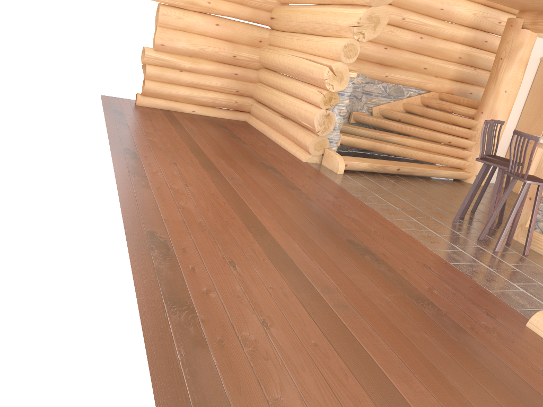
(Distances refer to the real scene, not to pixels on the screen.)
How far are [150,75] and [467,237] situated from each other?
6.63m

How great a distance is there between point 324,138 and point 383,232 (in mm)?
2834

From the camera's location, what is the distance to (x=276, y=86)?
901 cm

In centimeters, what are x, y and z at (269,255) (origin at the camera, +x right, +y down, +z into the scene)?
(-2, 44, 395)

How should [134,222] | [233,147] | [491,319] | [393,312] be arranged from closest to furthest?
[393,312] → [491,319] → [134,222] → [233,147]

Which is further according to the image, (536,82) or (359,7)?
(536,82)

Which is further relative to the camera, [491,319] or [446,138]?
[446,138]

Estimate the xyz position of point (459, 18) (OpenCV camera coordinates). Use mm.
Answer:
(3569, -3508, 8927)

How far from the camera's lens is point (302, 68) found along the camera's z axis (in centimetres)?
779

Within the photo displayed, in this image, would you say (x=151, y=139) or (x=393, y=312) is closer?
(x=393, y=312)

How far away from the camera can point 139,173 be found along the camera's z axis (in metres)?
5.32

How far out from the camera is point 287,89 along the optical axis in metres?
8.49

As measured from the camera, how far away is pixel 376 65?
348 inches

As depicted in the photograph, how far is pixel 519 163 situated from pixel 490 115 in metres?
3.75

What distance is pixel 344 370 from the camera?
269 centimetres

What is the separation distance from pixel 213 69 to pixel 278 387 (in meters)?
8.12

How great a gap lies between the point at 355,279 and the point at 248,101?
6.93 metres

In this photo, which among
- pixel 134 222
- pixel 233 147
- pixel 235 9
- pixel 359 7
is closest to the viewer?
pixel 134 222

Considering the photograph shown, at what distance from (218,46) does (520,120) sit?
5.95 meters

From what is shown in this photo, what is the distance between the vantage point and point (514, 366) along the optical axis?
10.2 feet

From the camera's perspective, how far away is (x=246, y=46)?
382 inches

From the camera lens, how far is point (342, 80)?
23.8ft

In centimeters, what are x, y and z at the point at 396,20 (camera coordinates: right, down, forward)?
(227, -332, 855)
